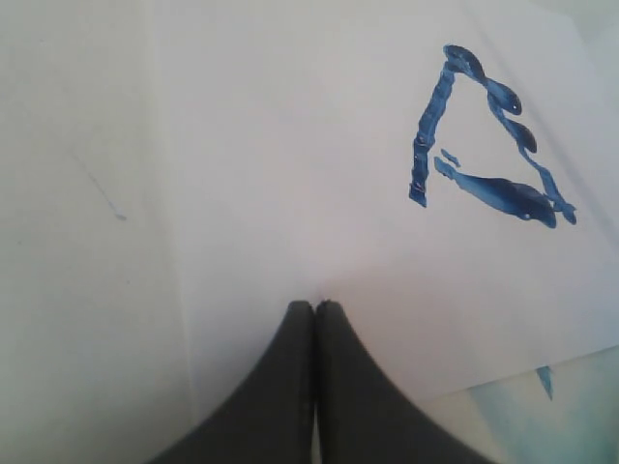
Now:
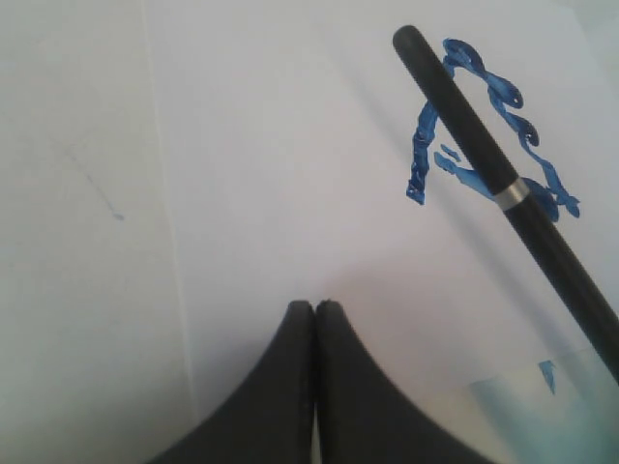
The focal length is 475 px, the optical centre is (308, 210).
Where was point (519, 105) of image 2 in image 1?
[518, 112]
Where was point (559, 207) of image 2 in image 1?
[556, 214]
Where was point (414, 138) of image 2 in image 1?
[414, 143]
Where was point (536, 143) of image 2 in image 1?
[534, 149]
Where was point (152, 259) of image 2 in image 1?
[153, 259]
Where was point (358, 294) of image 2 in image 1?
[358, 297]
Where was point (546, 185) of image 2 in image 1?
[544, 191]
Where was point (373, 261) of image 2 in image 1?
[374, 264]
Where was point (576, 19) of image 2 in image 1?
[574, 28]
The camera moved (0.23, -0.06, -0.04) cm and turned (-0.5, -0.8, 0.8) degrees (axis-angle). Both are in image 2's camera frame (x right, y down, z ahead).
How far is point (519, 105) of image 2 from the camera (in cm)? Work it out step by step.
In image 1: (518, 112)
Lens distortion: small
Without the rotation = (518, 112) rotated by (0.5, 0.8, -0.8) degrees = (525, 104)
Shift in x = 525 - 519 = 6 px, too small to triangulate
Estimated depth ~ 23.2 cm
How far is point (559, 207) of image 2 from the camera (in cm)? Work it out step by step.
In image 1: (556, 214)
Lens distortion: small
Without the rotation = (556, 214) rotated by (0.5, 0.8, -0.8) degrees = (565, 206)
Shift in x = 565 - 559 = 6 px, too small to triangulate
Estimated depth ~ 21.1 cm
